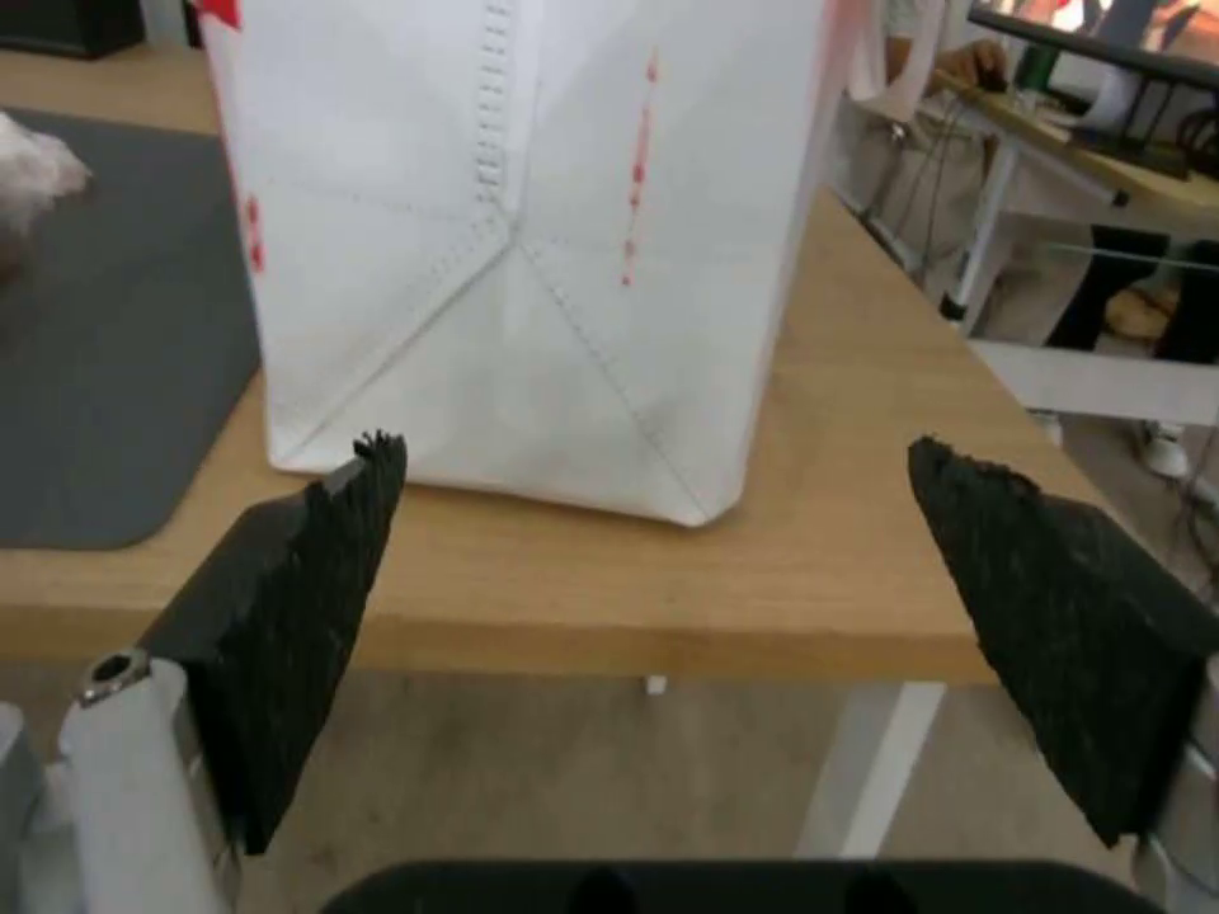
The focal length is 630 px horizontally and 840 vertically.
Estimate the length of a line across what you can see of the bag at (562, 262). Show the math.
Actual size ≈ 20.9 cm
Opposite edges: (249, 262), (792, 262)
Size in the image = 792 − 249 = 543 px
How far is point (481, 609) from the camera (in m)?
0.238
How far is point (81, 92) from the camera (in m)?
0.583
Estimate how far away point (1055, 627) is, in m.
0.091
